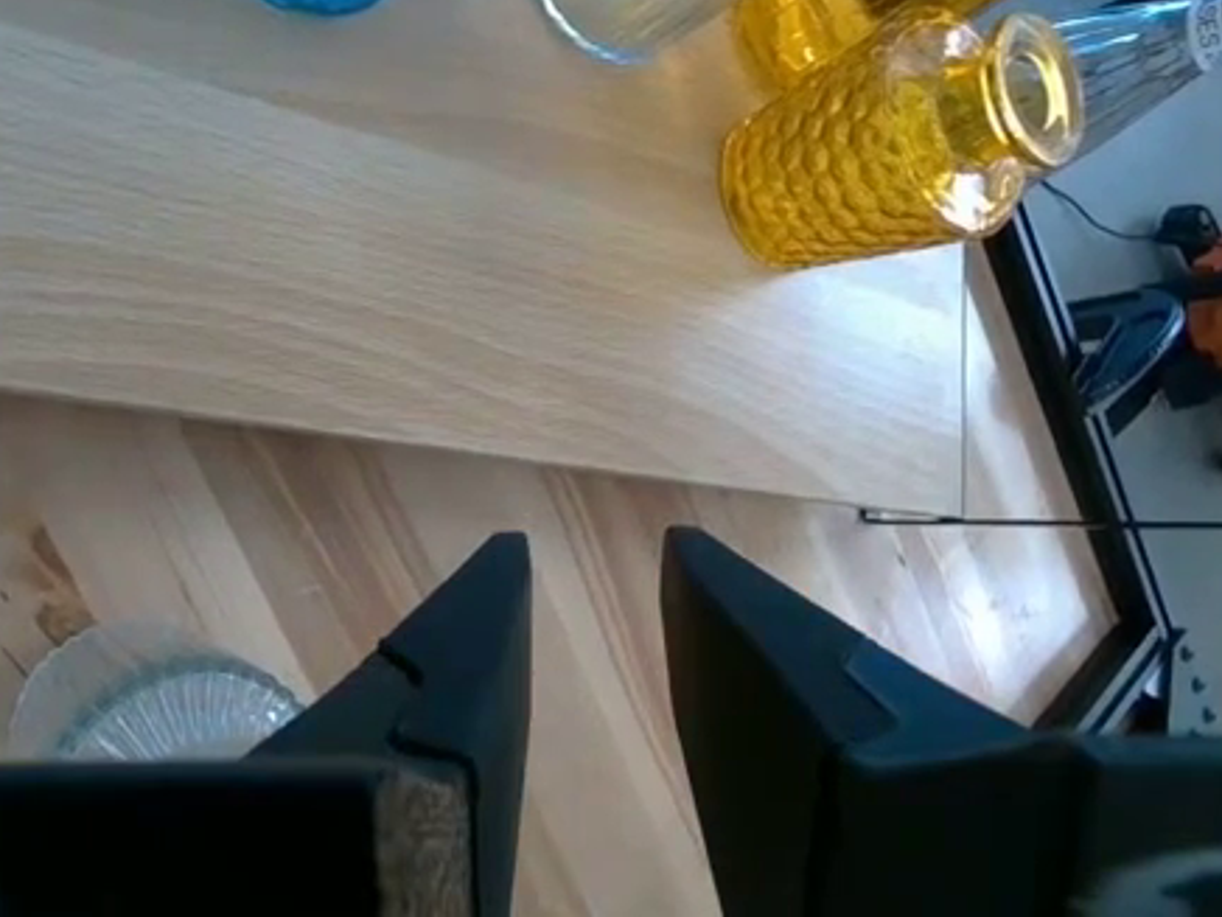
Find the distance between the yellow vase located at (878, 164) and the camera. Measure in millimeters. 268 mm.
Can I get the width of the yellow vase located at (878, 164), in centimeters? 6 cm.
